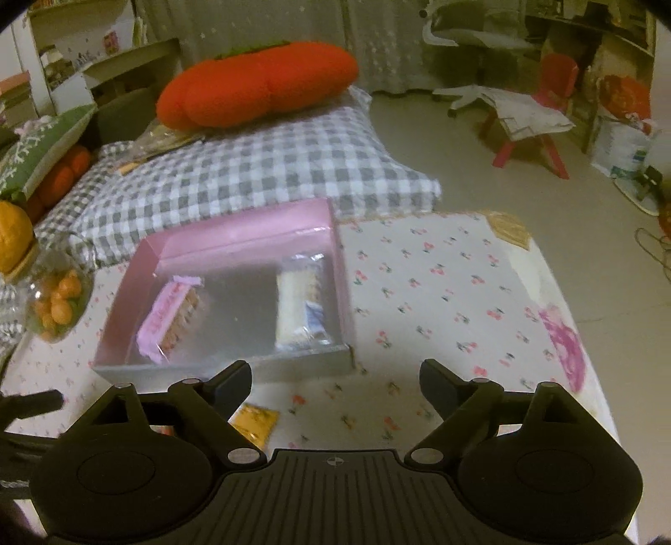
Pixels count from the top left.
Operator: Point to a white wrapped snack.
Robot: (295, 310)
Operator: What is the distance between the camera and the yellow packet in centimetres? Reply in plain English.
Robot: Its depth is about 22.5 centimetres.
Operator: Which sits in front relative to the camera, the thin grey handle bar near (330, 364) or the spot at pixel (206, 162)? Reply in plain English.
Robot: I can't answer that: there isn't a thin grey handle bar in the photo.
